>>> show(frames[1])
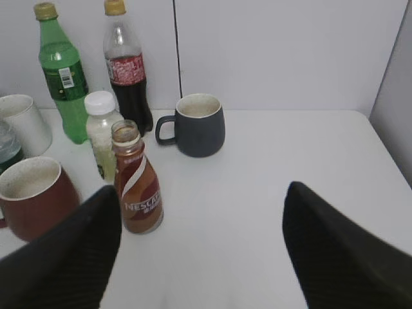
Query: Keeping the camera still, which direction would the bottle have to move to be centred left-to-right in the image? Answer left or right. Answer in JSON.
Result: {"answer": "right"}
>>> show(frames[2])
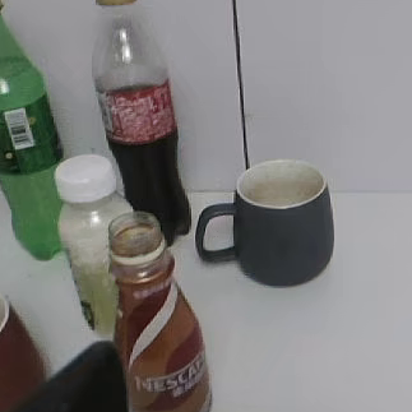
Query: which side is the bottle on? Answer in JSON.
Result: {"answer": "left"}
